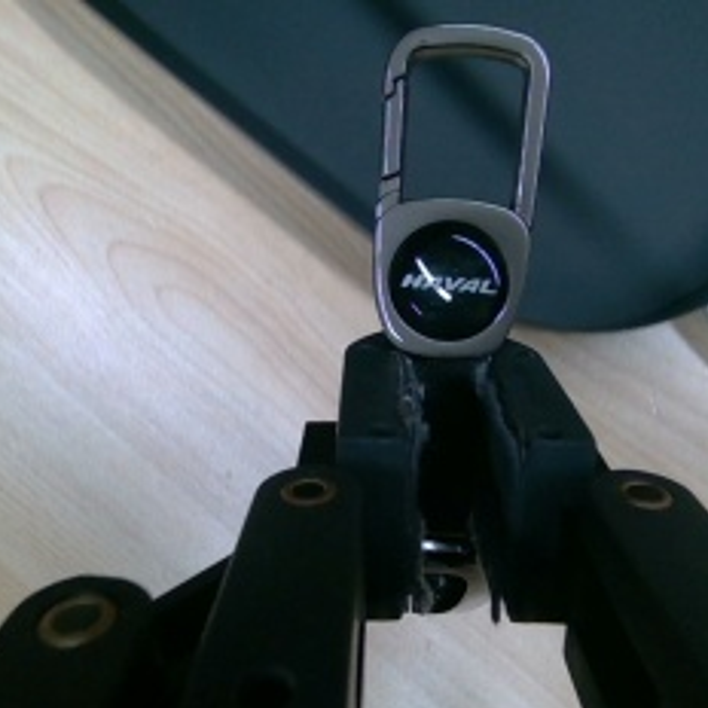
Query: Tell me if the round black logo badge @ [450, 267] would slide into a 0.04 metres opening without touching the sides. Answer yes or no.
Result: yes
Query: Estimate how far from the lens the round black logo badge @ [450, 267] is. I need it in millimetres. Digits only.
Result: 90
